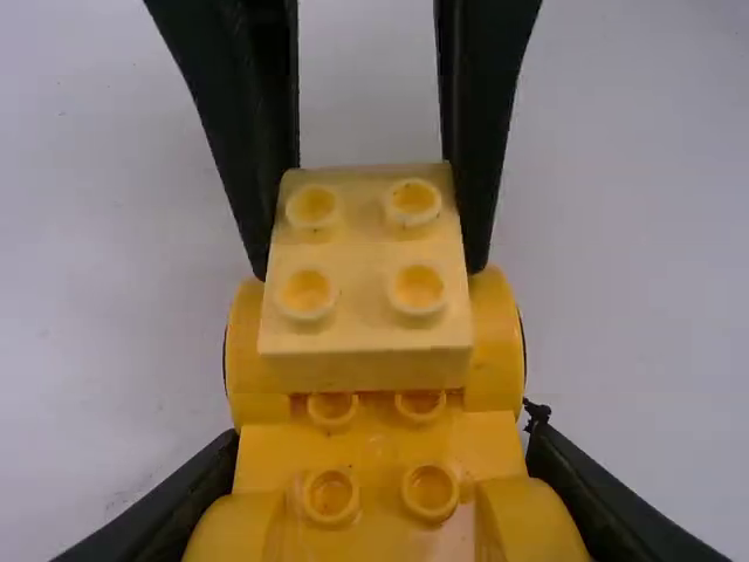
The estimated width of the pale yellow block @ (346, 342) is 3.1 centimeters.
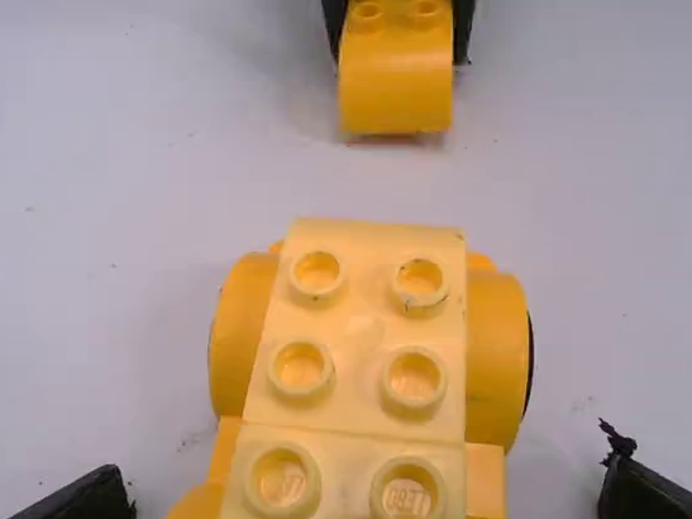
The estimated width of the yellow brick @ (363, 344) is 3.0 centimeters.
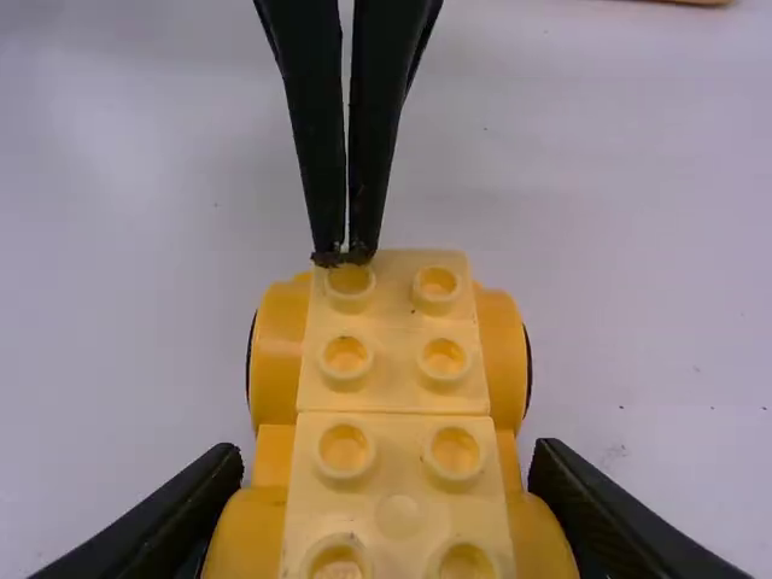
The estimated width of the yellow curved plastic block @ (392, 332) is 3.0 centimeters.
